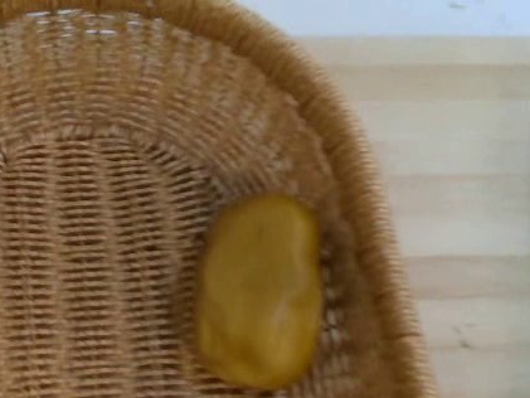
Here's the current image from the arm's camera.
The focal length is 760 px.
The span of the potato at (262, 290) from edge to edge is 54 mm.
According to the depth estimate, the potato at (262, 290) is 324 mm from the camera.
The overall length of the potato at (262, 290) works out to 88 mm.
